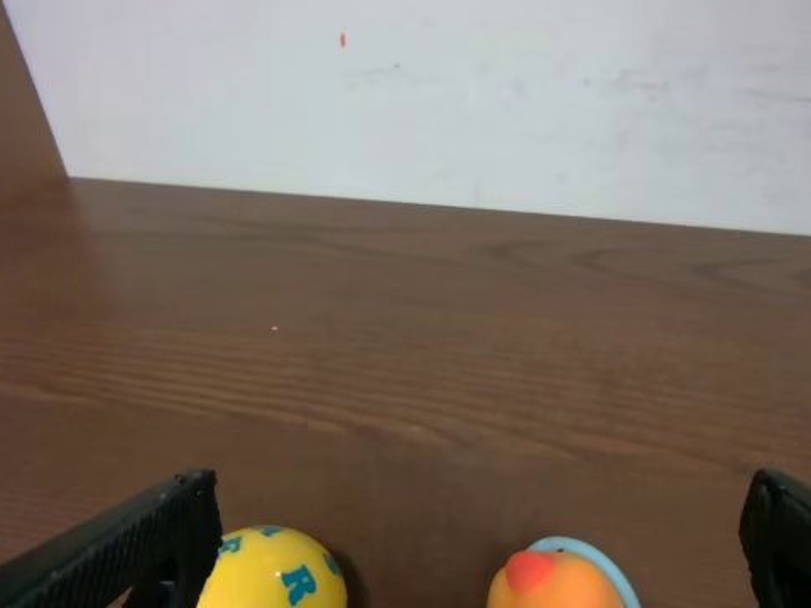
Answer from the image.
Operator: What's the offset between my fingertips and the yellow ball, per axis of my own frame?
Robot: Should be 6.7 cm to the left, 9.2 cm down and 5.8 cm forward.
